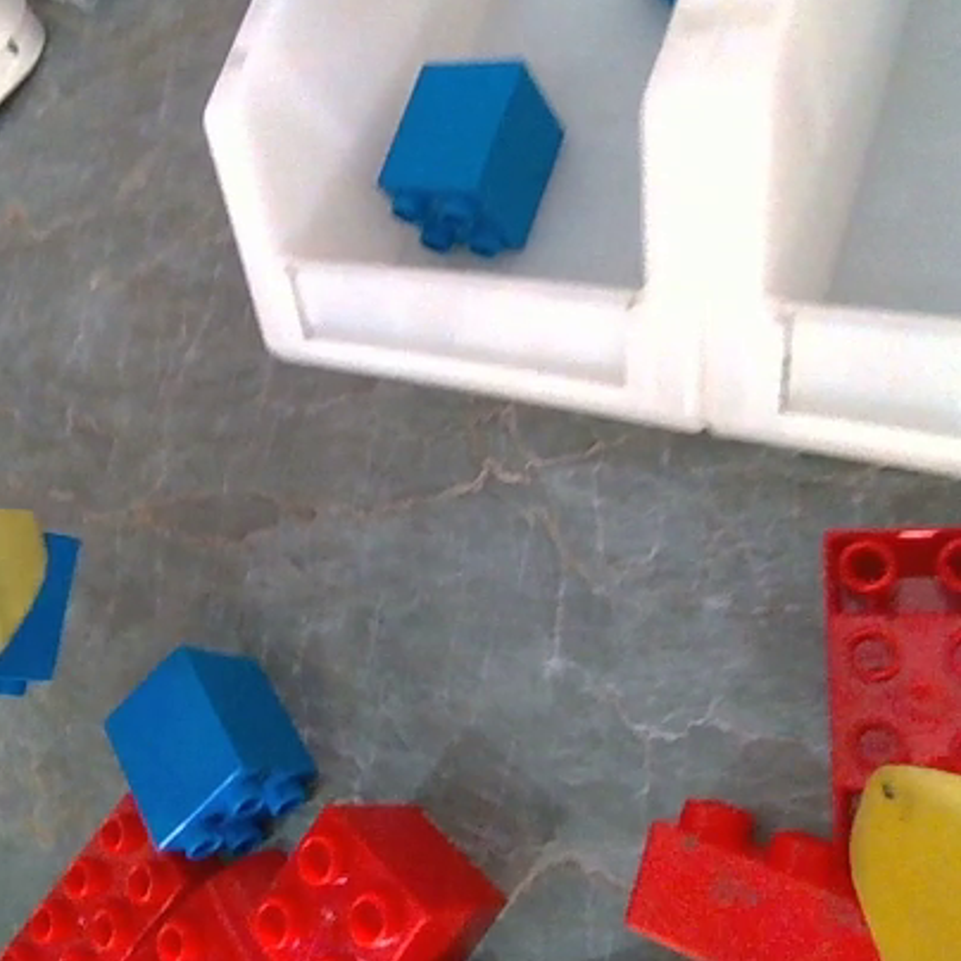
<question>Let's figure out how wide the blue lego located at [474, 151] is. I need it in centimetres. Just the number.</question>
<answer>4</answer>
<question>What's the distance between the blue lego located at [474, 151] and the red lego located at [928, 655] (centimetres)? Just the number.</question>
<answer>15</answer>
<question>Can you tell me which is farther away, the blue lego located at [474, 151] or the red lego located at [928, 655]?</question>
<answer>blue lego</answer>
